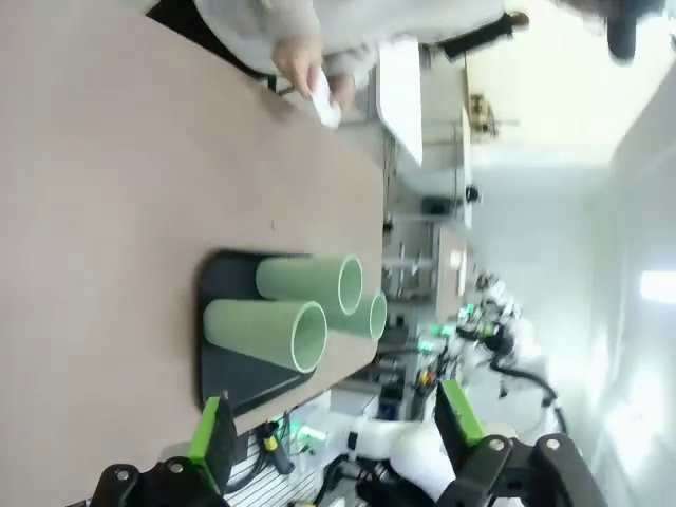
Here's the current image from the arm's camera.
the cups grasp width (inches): 3.0
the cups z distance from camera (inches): 17.6
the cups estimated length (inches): 6.7
